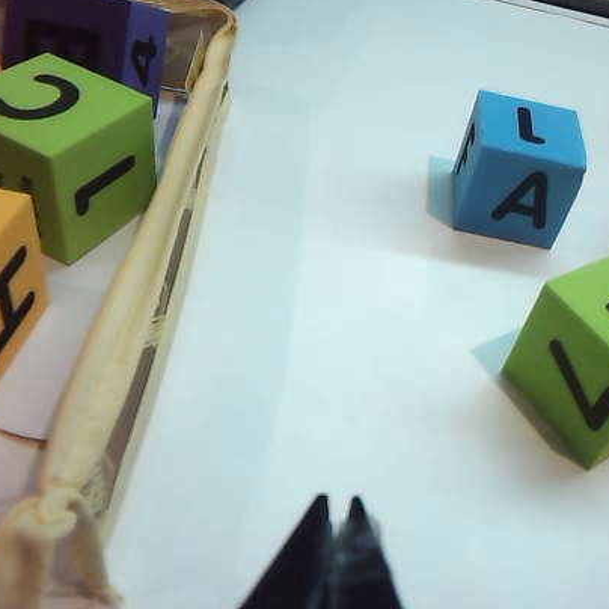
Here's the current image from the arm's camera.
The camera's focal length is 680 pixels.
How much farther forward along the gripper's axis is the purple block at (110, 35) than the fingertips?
Approx. 8.9in.
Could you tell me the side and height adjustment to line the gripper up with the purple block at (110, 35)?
4.5in to the left, 0.7in up.
